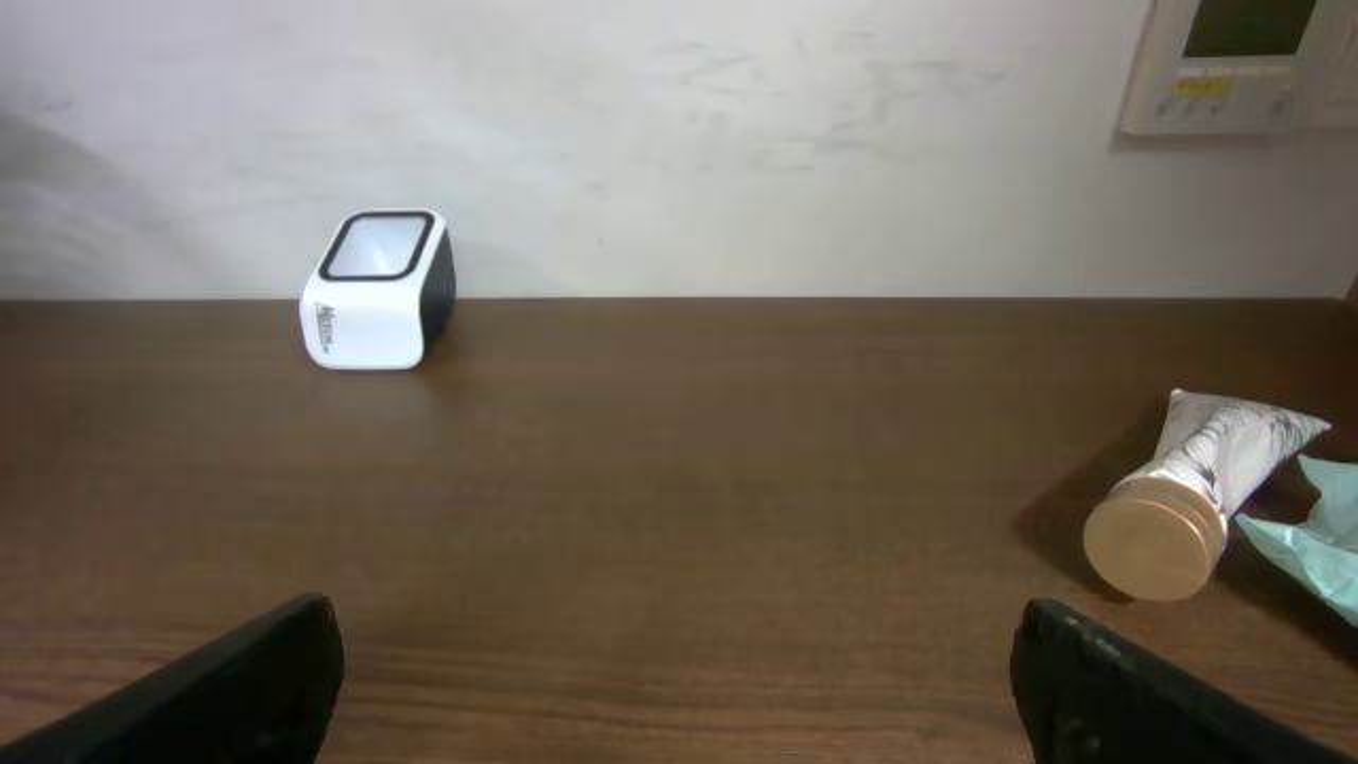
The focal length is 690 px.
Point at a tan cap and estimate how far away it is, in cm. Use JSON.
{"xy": [1153, 529], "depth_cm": 29.0}
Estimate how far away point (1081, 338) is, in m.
0.546
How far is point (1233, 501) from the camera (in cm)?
31.9
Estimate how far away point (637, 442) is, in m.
0.430
